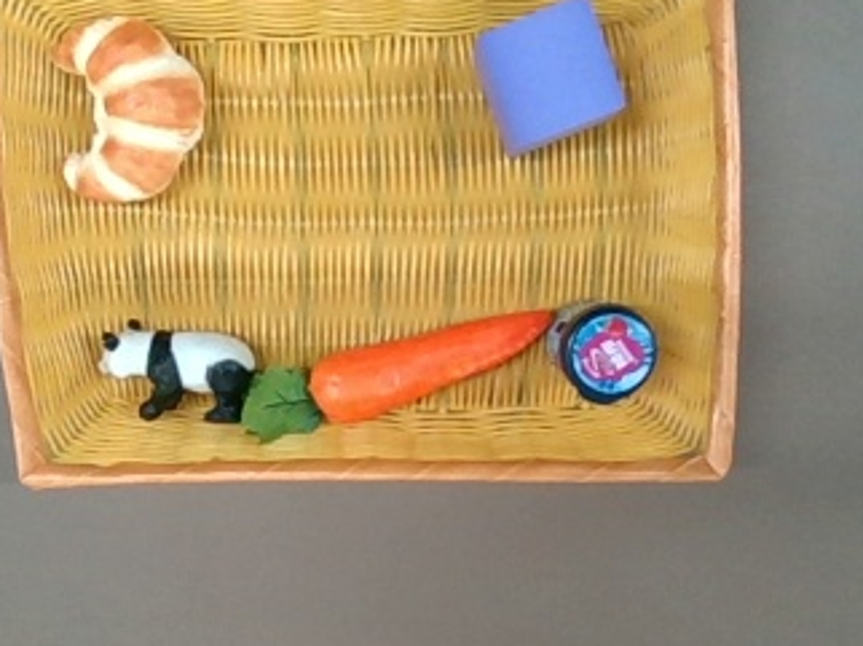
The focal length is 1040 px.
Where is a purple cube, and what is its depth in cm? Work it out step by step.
Location: (550, 73)
Edges: (486, 97), (609, 51)
Span in pixels = √((609 − 486)² + (97 − 51)²) = 131 px
Physical span ≈ 6.5 cm
Depth = focal length × physical span / span in pixels = 1040 × 6.5 / 131 = 51.6 cm
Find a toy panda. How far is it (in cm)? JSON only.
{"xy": [183, 360], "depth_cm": 59.6}
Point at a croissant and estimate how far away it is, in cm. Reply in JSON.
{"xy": [129, 105], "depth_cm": 55.6}
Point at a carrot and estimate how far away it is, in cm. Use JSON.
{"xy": [416, 371], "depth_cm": 59.4}
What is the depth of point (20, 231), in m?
0.577
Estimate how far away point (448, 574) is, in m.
0.648
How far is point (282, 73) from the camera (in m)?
0.596
